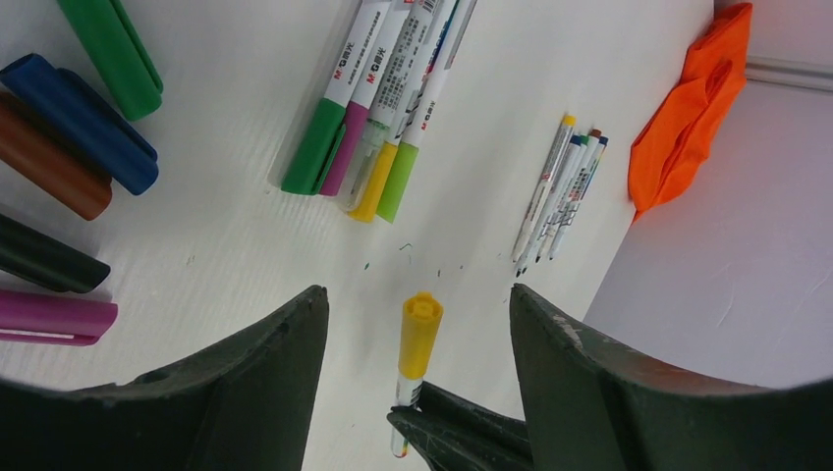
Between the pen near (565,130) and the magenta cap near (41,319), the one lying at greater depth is the pen.
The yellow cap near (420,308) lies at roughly one hundred twenty-nine millimetres from the camera.
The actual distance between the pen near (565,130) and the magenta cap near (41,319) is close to three hundred thirty-three millimetres.
